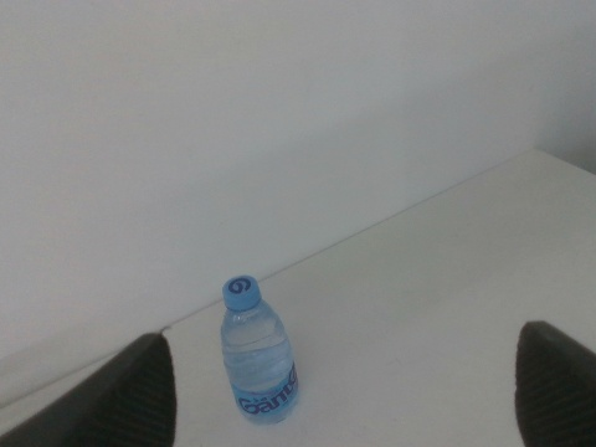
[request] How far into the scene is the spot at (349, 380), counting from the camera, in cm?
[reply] 58.7
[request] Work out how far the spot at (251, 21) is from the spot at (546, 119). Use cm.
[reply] 54.1
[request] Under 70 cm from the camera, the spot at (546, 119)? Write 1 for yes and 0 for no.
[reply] 0
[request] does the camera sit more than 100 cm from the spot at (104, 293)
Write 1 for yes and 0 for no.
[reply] 0
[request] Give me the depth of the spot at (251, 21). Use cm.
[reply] 55.7
